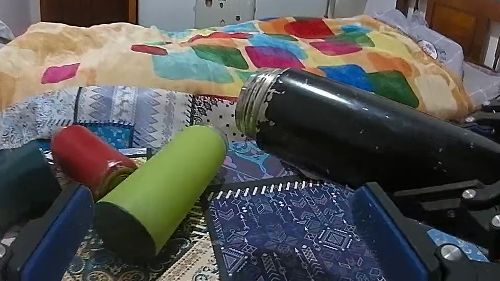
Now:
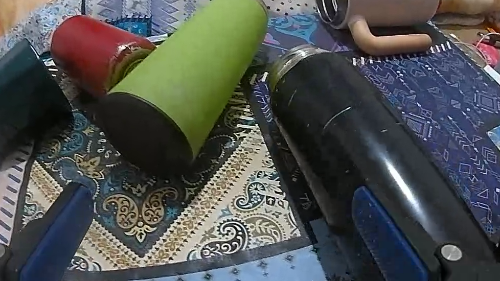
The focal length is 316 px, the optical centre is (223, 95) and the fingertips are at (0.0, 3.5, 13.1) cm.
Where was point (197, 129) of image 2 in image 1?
[162, 233]
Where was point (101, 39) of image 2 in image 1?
[95, 154]
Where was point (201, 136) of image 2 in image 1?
[164, 238]
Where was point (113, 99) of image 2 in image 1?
[102, 206]
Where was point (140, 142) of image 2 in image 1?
[119, 237]
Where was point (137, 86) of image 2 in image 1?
[121, 200]
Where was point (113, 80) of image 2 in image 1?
[102, 189]
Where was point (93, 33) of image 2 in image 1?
[89, 147]
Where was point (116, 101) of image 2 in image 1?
[105, 208]
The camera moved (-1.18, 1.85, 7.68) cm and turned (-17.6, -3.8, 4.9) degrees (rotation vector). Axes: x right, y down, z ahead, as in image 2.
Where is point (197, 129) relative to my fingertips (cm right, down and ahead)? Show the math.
In image 1: (162, 233)
Lens distortion: too large to triangulate
Estimated depth ≈ 17.1 cm
Right of the camera = (x − centre x) × depth / focal length = (197 − 223) × 17.1 / 316 = -1.4 cm
Down from the camera = (y − centre y) × depth / focal length = (129 − 95) × 17.1 / 316 = 1.8 cm
Offset = (right, down, depth) − fingertips = (-1.4, 1.8, 17.1) − (0.0, 3.5, 13.1) = (-1.4, -1.7, 4.0) cm
Would the fingertips close on that exact spot? no
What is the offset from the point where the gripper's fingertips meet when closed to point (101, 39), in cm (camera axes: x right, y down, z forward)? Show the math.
In image 1: (95, 154)
Lens distortion: too large to triangulate
Estimated depth ≈ 22.8 cm
Right of the camera ≈ -9.4 cm
Down from the camera ≈ -4.4 cm
Offset = (right, down, depth) − fingertips = (-9.4, -4.4, 22.8) − (0.0, 3.5, 13.1) = (-9.4, -7.9, 9.7) cm
Would the fingertips close on that exact spot? no
